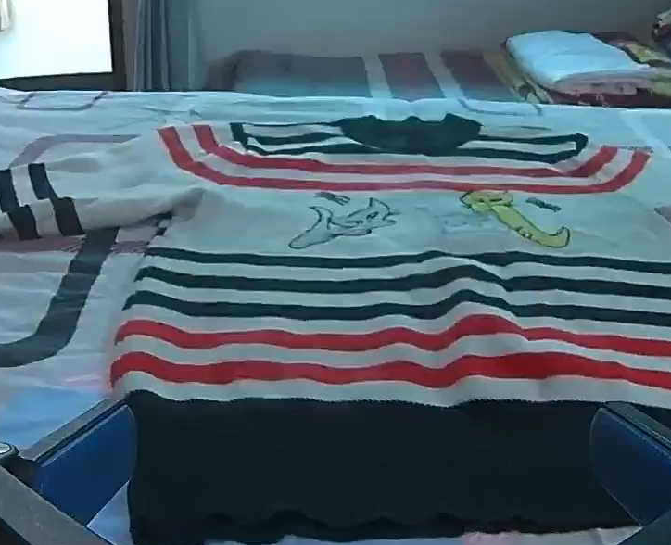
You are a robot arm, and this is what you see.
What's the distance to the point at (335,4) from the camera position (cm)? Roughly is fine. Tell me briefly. The point at (335,4) has a depth from the camera of 217 cm.
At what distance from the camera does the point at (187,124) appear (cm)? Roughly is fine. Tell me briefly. The point at (187,124) is at a depth of 78 cm.
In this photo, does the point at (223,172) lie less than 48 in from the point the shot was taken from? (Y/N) Y.
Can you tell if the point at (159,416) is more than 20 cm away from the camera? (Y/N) Y.
